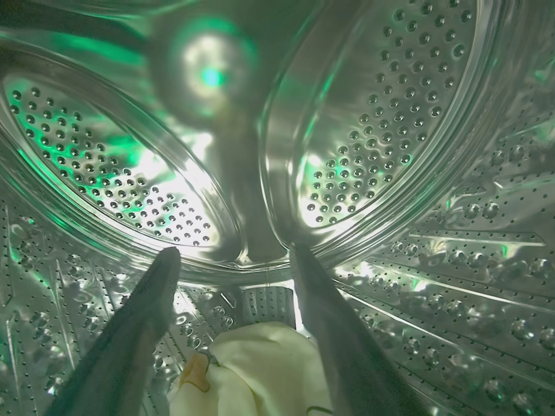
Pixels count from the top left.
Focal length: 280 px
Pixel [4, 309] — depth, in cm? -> Pixel [4, 309] sits about 20.4 cm away.
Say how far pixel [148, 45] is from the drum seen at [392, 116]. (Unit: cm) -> roughly 21.9 cm
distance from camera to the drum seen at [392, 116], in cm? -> About 26.2 cm.
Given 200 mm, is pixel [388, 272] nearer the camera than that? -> nope
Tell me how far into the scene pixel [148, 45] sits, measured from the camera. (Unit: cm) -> About 21.7 cm from the camera.
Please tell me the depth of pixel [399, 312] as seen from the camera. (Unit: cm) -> About 26.6 cm.
